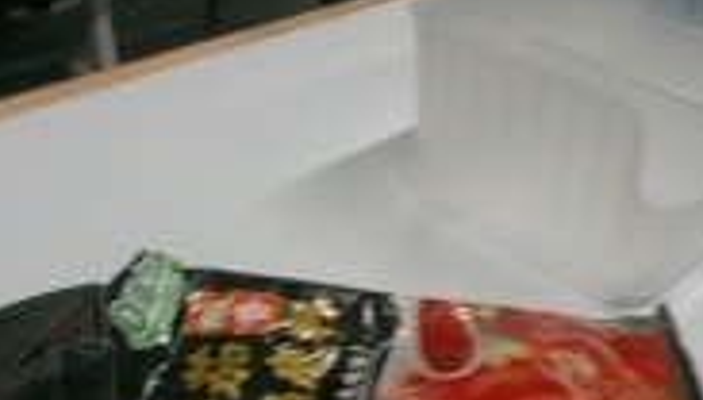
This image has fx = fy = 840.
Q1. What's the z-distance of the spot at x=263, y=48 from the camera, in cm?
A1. Roughly 56.6cm.

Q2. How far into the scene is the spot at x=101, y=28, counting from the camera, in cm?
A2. Around 196.3cm.

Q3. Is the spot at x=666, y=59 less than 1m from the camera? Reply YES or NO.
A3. YES.

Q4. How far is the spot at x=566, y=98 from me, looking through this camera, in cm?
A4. The spot at x=566, y=98 sits about 30.7cm away.

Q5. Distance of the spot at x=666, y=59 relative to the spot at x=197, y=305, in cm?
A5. Somewhere around 29.4cm.

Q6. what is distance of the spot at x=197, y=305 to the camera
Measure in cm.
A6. It's about 29.9cm away.

